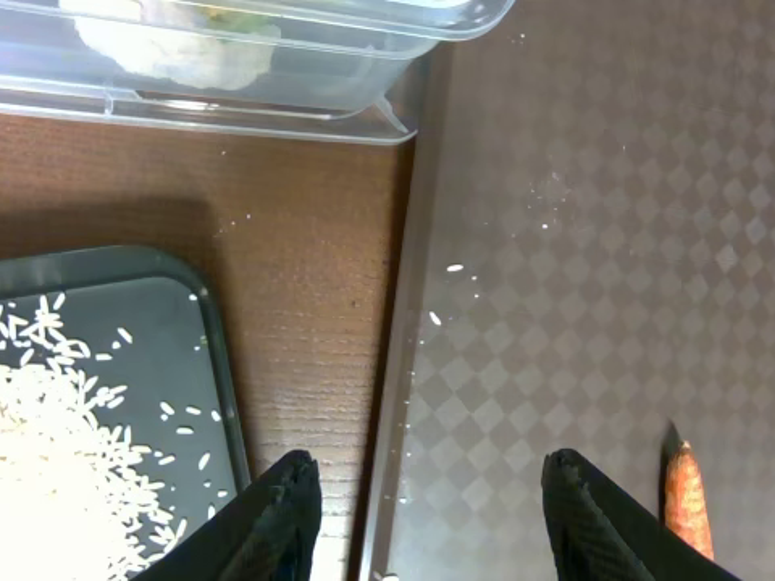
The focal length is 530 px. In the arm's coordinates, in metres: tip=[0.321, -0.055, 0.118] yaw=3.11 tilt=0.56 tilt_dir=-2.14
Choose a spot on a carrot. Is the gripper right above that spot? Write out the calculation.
Carrot: pixel (687, 518)
Going straight down, the gripper lands at: (328, 376)
Offset right in the picture ≈ 0.165 m
Offset up in the picture ≈ -0.070 m
Picture right, in the arm's axes = (cos(yaw), sin(yaw)) = (cos(3.11), sin(3.11)) = (-1.000, 0.032)
Picture up, in the arm's axes = (-sin(yaw), cos(yaw)) = (-0.032, -1.000)
Move = offset right * picture right + offset up * picture up = 0.165 * (-1.000, 0.032) + (-0.070) * (-0.032, -1.000) = (-0.163, 0.075) m
Goal = tip + move = (0.321, -0.055) + (-0.163, 0.075) = (0.158, 0.020) m
Distance to move = sqrt((-0.163)^2 + 0.075^2) = 0.179 m
Lined up (within 0.02 m)? 0.179 >= 0.02, so no
